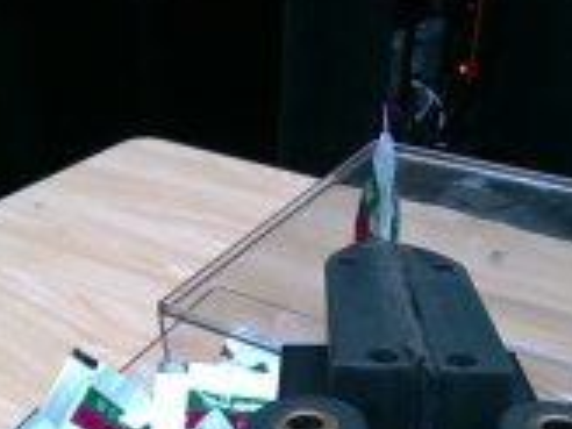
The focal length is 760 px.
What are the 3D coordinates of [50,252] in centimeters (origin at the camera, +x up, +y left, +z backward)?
(-2.8, 16.3, -53.6)

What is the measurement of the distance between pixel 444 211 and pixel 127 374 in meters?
0.202

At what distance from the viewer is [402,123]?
1.847m

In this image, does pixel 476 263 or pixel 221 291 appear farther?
pixel 476 263

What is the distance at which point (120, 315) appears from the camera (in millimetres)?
468

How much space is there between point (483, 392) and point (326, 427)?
0.71 inches

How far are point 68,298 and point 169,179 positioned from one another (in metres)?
0.184

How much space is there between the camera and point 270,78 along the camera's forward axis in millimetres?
1592

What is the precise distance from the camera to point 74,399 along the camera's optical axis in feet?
0.793

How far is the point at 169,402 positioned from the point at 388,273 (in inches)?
5.51

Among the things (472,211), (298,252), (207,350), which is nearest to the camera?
(207,350)

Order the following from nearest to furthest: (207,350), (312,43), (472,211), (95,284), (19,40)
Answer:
(207,350) → (472,211) → (95,284) → (19,40) → (312,43)

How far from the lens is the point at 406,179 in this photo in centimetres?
41.3

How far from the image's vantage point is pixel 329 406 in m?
0.075

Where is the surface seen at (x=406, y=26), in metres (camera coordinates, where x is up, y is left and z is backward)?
(0.447, -0.290, -1.846)

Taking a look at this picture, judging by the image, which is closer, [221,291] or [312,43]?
[221,291]

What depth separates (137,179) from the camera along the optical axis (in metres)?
0.645

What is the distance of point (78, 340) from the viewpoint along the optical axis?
44.7 cm

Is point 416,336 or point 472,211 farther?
point 472,211

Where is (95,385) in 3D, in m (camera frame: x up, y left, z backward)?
(-0.056, 0.062, -0.248)

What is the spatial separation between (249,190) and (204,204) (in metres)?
0.042

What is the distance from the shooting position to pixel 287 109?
63.68 inches

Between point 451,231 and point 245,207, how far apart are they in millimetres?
219
